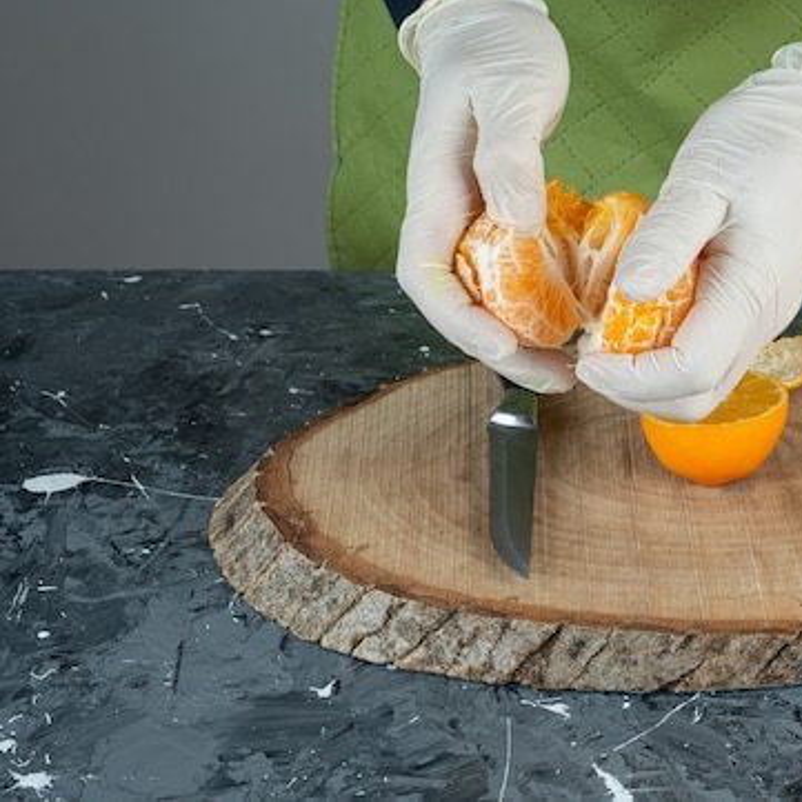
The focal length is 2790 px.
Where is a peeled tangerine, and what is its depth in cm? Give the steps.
Location: (569, 276)
Edges: (458, 247), (689, 307)
Size in the image = √((689 - 458)² + (307 - 247)²) = 239 px
True size ≈ 10.4 cm
Depth = focal length × true size / size in the image = 2790 × 10.4 / 239 = 121.4 cm
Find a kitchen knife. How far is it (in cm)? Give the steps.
Location: (512, 476)
Edges: (512, 567), (514, 383)
Size in the image = √((514 - 512)² + (567 - 383)²) = 184 px
True size ≈ 8.0 cm
Depth = focal length × true size / size in the image = 2790 × 8.0 / 184 = 121.3 cm
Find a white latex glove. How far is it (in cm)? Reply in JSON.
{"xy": [480, 154], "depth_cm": 119.2}
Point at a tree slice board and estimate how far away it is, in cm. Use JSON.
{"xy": [629, 549], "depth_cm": 118.9}
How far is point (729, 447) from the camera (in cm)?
122.1
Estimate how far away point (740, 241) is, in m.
1.199
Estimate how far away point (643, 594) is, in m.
1.154
